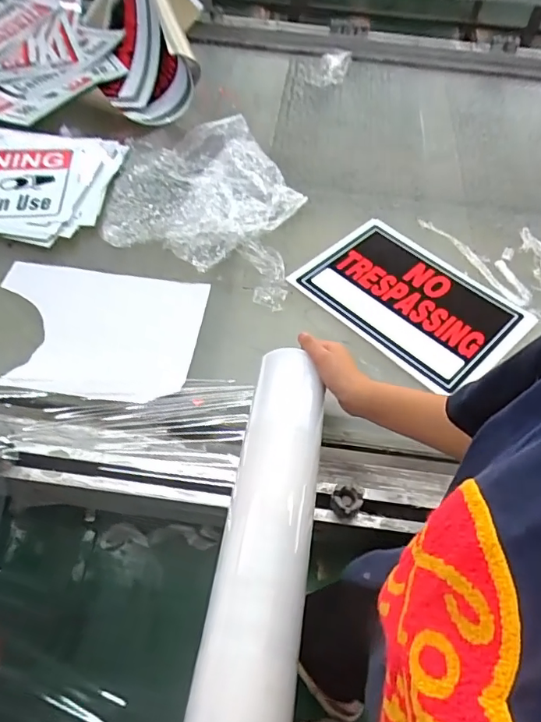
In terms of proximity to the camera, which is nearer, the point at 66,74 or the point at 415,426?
the point at 415,426

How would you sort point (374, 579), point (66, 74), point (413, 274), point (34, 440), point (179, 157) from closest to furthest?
1. point (374, 579)
2. point (34, 440)
3. point (413, 274)
4. point (179, 157)
5. point (66, 74)

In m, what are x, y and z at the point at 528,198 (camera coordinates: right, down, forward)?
(0.569, -0.358, 1.119)

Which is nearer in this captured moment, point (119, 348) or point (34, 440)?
point (34, 440)

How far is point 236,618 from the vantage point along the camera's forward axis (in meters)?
0.472

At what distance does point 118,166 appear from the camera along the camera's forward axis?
1049 millimetres

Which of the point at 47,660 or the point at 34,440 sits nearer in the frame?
the point at 47,660

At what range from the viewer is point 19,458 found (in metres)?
0.646

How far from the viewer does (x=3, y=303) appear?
0.836 metres

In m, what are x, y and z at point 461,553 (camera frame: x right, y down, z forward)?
(0.094, 0.095, 0.251)

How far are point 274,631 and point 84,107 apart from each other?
113.4 centimetres

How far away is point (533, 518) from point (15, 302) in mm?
837

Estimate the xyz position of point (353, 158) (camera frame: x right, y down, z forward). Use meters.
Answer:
(0.185, -0.451, 1.132)

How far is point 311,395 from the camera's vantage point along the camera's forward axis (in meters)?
0.641

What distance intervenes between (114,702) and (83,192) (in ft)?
2.754

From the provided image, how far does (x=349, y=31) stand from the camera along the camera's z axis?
1450mm

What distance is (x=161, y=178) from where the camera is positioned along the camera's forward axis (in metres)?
1.009

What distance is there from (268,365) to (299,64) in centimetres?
106.9

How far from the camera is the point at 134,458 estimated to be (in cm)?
65.6

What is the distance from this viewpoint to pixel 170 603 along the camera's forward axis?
57.9cm

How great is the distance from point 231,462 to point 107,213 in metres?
0.603

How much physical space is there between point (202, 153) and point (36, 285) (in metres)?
0.445

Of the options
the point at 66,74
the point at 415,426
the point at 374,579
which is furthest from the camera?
the point at 66,74
